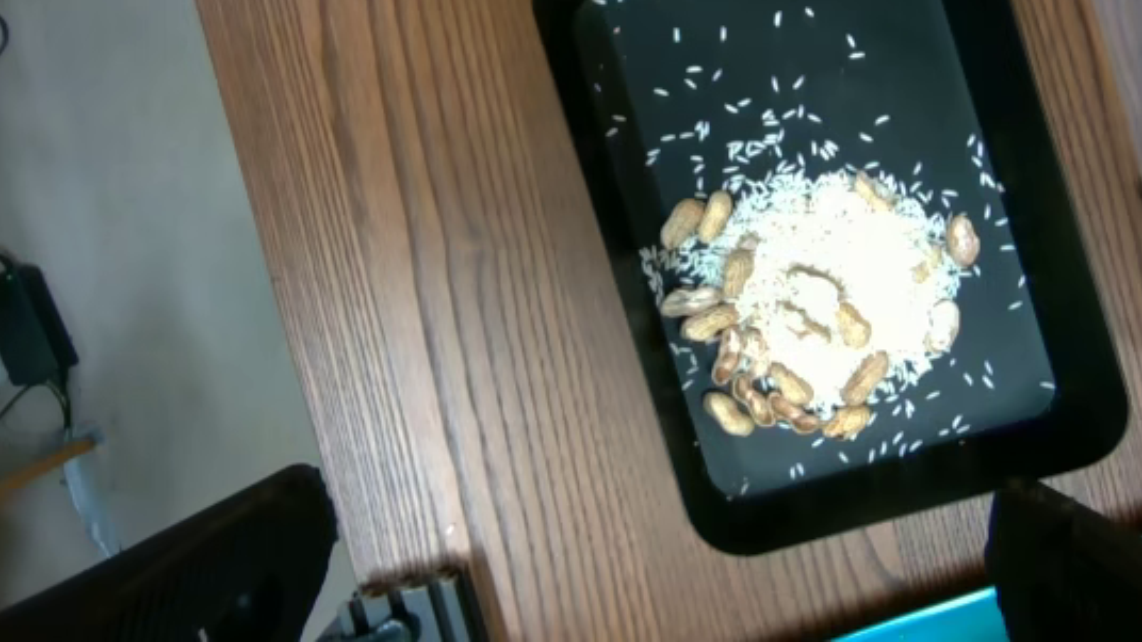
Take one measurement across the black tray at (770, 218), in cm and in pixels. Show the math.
Actual size ≈ 19.2 cm
Opposite edges: (613, 266), (1048, 134)
Apparent size = √((1048 - 613)² + (266 - 134)²) = 455 px
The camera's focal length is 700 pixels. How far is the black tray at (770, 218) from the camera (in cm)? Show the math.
Depth = focal length · actual size / apparent size = 700 · 19.2 / 455 = 29.5 cm
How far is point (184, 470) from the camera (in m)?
1.201
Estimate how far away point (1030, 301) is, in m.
0.316
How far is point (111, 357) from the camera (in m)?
1.209
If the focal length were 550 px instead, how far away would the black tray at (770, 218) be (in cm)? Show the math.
Depth = focal length · actual size / apparent size = 550 · 19.2 / 455 = 23.2 cm
